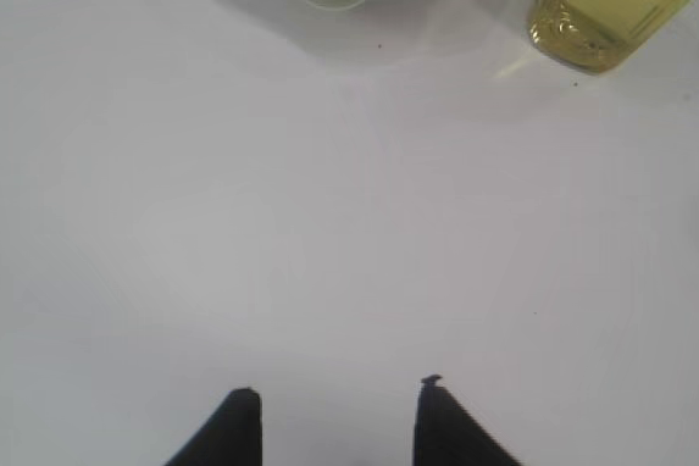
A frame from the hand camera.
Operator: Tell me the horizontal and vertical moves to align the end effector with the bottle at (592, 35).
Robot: Right: 14.1 centimeters, then up: 7.5 centimeters
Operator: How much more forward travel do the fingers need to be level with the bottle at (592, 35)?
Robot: 25.5 centimeters
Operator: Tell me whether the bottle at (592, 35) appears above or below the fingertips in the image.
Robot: Above
